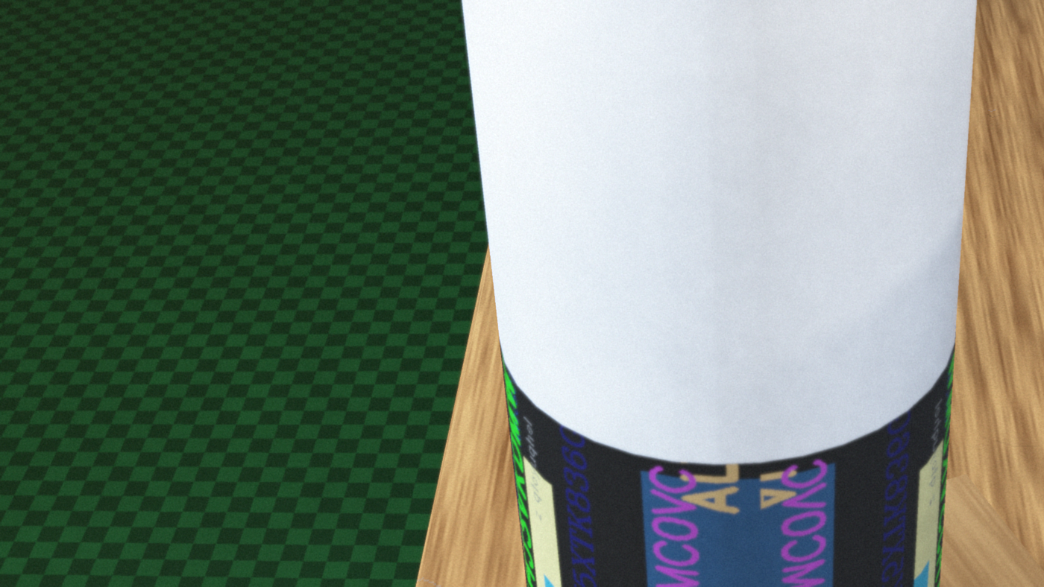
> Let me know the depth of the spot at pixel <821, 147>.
about 291 mm
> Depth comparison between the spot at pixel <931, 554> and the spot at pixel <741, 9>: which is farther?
the spot at pixel <931, 554>
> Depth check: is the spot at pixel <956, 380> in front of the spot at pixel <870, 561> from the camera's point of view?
no
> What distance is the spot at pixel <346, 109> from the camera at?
about 2341 mm
